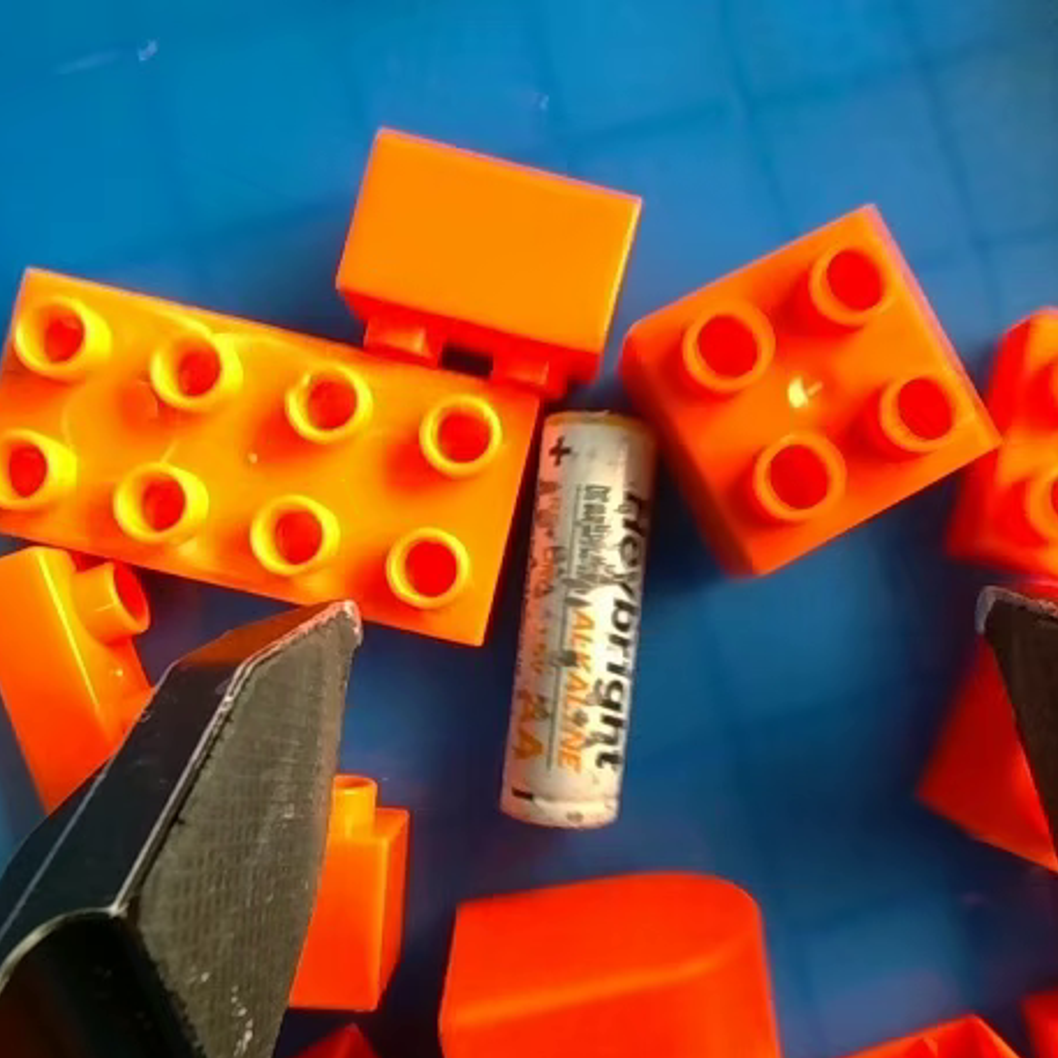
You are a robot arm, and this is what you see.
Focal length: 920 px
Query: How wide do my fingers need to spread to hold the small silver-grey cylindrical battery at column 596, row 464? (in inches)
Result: 0.5 inches.
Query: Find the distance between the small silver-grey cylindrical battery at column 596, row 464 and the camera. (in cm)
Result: 10.4 centimeters.
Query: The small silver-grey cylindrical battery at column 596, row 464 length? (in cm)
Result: 4.7 centimeters.
